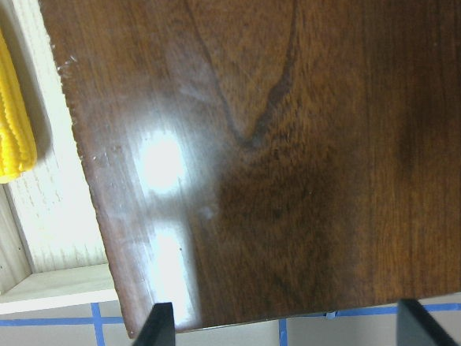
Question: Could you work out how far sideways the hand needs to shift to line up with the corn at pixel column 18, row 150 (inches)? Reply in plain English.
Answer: To line the gripper up with the corn at pixel column 18, row 150, it needs to move 7.9 in left.

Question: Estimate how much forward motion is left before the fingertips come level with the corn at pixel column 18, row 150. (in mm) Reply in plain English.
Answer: Looking down the gripper's axis, the fingertips are behind the corn at pixel column 18, row 150 by 134 mm.

